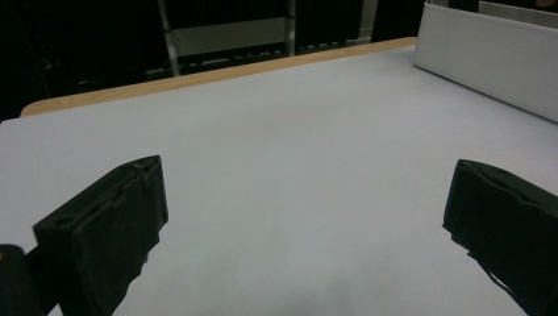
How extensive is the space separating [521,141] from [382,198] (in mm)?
196

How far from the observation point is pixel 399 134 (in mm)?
313

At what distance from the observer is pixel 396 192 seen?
0.792ft

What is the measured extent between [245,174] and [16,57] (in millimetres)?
1277

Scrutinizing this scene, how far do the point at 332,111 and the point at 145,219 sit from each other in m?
0.31

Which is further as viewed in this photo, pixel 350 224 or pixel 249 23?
pixel 249 23

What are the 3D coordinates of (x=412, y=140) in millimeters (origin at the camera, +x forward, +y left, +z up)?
(305, -143, 20)

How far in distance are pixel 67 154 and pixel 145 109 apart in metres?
0.10

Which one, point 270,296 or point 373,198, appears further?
point 373,198

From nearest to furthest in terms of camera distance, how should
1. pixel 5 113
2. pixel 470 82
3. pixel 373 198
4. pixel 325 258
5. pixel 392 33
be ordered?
pixel 325 258 → pixel 373 198 → pixel 470 82 → pixel 5 113 → pixel 392 33

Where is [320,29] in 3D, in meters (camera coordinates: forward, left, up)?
(2.501, -0.362, 1.131)

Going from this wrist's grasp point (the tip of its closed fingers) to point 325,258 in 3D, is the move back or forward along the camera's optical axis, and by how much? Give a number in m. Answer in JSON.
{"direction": "forward", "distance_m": 0.078}

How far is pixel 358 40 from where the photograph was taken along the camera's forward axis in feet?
9.02

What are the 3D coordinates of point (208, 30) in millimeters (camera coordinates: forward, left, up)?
(1632, 404, 731)

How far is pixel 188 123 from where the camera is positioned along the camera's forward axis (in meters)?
0.33

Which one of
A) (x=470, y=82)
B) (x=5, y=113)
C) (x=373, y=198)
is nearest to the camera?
(x=373, y=198)

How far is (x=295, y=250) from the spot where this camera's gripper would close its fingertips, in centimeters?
9.9

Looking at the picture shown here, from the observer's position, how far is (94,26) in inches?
58.16

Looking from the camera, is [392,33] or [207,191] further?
[392,33]

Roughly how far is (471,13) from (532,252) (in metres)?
0.42

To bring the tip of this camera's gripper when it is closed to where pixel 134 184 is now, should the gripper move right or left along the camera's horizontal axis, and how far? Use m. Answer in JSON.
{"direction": "left", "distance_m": 0.046}

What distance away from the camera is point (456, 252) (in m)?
0.20

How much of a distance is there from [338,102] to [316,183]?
0.16 meters

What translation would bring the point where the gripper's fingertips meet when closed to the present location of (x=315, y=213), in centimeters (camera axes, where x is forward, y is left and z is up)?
(10.9, -1.8, -3.6)

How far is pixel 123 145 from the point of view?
294mm

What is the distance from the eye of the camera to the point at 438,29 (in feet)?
1.37

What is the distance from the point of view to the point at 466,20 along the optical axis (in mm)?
379
